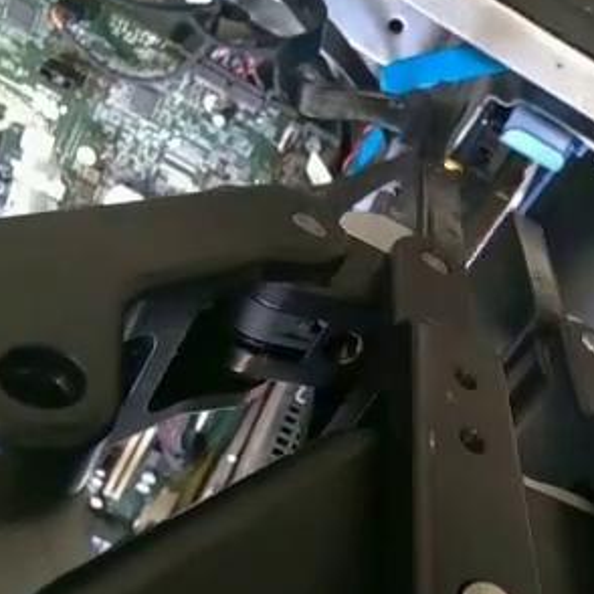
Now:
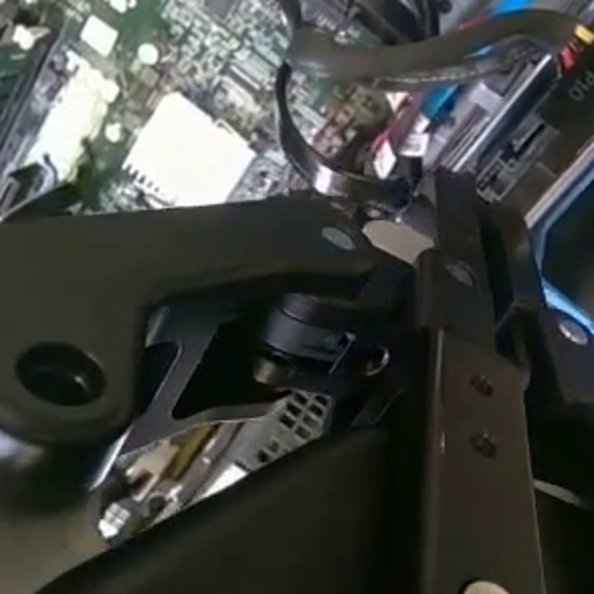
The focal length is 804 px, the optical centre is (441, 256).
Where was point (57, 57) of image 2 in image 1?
[2, 167]
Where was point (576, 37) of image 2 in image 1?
[448, 171]
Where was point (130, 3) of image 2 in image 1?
[61, 110]
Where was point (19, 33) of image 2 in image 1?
out of view
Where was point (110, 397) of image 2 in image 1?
on the gripper
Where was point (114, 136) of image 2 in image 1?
hidden
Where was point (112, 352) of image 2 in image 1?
on the gripper
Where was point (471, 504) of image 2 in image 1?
on the gripper
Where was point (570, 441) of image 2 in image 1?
on the gripper
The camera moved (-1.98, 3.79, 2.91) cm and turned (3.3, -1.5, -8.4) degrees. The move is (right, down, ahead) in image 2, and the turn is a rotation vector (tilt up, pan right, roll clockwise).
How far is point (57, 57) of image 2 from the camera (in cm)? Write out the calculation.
In image 1: (2, 167)
Lens distortion: small
Without the rotation = (2, 167) rotated by (-3.3, 1.5, 8.4) degrees = (46, 154)
Parallax in y = 154 - 57 = 97 px
Pixels from centre = 154 - 256 = -102 px
Depth = (focal length · move down - pixels from centre · move ahead) / parallax = (804 · 3.79 - (-102) · 2.91) / 97 = (3047.16 - (-296.82)) / 97 = 3343.98 / 97 = 34.5 cm
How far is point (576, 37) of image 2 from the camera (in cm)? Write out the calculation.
In image 1: (448, 171)
Lens distortion: small
Without the rotation = (448, 171) rotated by (-3.3, 1.5, 8.4) degrees = (478, 221)
Parallax in y = 221 - 37 = 184 px
Pixels from centre = 221 - 256 = -35 px
Depth = (focal length · move down - pixels from centre · move ahead) / parallax = (804 · 3.79 - (-35) · 2.91) / 184 = (3047.16 - (-101.85)) / 184 = 3149.01 / 184 = 17.1 cm
